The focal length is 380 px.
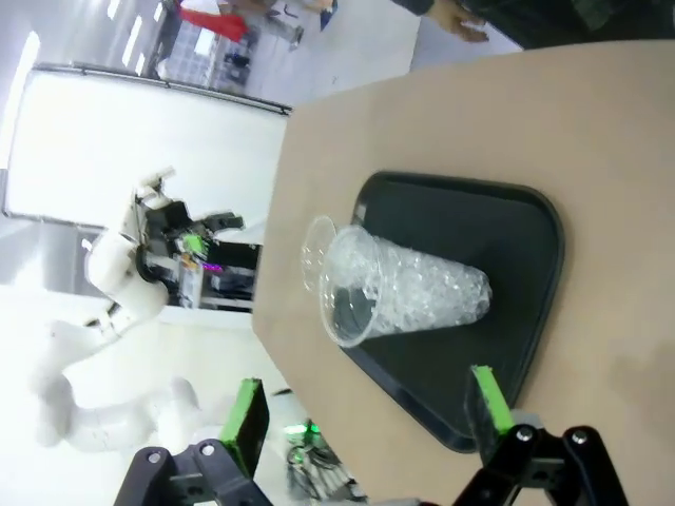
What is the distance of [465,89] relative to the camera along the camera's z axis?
401 mm

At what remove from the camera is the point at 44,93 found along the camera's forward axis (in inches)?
64.94

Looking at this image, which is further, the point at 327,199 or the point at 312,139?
the point at 312,139

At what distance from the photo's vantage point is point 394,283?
0.28 meters

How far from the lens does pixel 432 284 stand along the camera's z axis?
30.2 cm

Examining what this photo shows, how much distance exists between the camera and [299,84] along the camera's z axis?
11.453 feet

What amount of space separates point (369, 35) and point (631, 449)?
282.3 centimetres

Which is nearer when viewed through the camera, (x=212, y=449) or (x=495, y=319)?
(x=212, y=449)

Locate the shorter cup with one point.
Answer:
[317, 254]

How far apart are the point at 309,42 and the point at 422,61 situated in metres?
2.04

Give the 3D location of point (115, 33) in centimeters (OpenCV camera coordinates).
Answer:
(-318.3, -332.1, 400.5)

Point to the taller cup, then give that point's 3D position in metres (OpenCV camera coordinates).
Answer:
[406, 296], at (0.053, 0.025, 0.287)

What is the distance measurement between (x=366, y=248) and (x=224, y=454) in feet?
0.67

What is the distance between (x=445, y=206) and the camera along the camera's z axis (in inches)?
16.43

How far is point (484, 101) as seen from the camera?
374 mm

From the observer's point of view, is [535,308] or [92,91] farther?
[92,91]

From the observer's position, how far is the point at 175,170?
6.812 feet

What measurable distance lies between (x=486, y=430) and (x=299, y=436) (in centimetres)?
82.7

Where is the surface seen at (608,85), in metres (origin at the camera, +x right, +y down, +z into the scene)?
(0.238, -0.157, 0.243)
